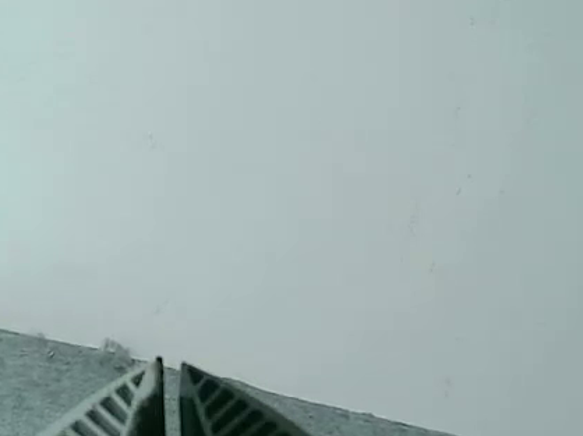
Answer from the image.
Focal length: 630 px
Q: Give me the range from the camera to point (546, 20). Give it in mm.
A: 425
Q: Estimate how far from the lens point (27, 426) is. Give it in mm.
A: 386
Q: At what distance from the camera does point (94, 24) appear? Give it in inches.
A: 18.0
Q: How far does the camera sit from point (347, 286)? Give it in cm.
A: 47.3
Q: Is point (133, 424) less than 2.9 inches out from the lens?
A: Nope.
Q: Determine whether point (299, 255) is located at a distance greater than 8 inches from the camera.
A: Yep.
